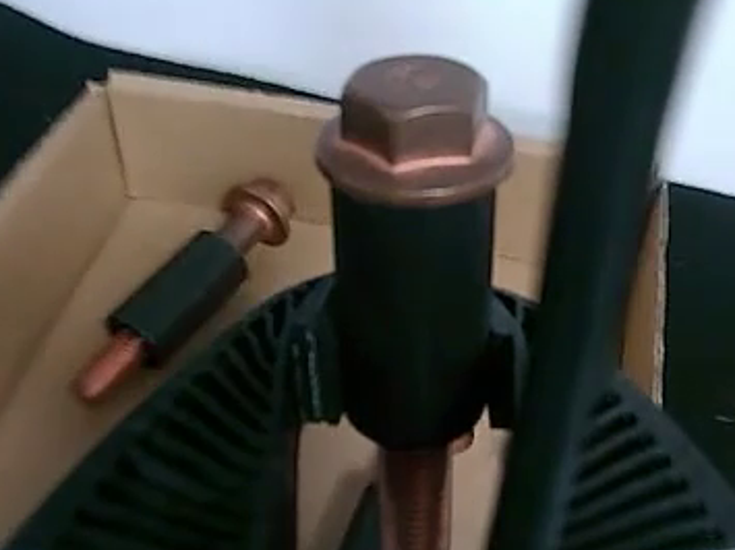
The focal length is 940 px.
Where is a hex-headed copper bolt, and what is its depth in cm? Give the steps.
Pixel: (152, 327)
Edge pixels: (80, 397), (282, 189)
Apparent size = √((282 - 80)² + (397 - 189)²) = 290 px
Actual size ≈ 8.0 cm
Depth = focal length · actual size / apparent size = 940 · 8.0 / 290 = 25.9 cm
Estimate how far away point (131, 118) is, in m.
0.275
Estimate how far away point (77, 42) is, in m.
0.345
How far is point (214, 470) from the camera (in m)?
0.090
